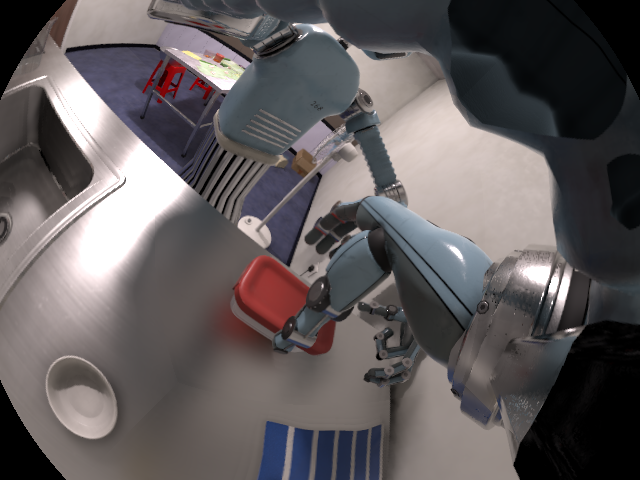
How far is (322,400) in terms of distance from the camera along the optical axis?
11.35 inches

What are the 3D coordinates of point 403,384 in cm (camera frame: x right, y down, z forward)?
(21.7, 37.6, 42.8)

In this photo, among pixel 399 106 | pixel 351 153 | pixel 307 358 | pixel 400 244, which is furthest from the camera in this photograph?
pixel 399 106

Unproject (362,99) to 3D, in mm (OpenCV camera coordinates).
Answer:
(122, -405, 505)

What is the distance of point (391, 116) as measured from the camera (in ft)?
8.746

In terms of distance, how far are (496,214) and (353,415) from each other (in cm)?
69.3

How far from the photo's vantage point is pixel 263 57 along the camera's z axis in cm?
31.2

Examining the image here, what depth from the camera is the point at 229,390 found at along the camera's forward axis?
0.206 meters

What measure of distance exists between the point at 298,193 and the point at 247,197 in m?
0.886

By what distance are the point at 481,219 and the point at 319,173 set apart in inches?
121.53

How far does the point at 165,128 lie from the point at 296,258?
1.813 meters

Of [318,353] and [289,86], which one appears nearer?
[318,353]

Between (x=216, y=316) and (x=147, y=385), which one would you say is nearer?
(x=147, y=385)

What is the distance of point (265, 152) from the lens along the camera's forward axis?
0.566 meters

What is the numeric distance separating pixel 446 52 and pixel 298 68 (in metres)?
0.480

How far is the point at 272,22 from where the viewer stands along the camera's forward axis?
182mm

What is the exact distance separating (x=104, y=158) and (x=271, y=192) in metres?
2.042

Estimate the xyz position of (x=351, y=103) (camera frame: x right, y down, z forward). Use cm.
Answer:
(8.7, -37.5, 49.0)

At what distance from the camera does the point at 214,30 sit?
0.236ft

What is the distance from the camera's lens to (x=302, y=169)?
2.912 metres

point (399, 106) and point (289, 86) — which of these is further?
point (399, 106)

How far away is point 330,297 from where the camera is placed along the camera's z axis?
0.116m

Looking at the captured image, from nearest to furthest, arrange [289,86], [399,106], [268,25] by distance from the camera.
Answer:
[268,25], [289,86], [399,106]
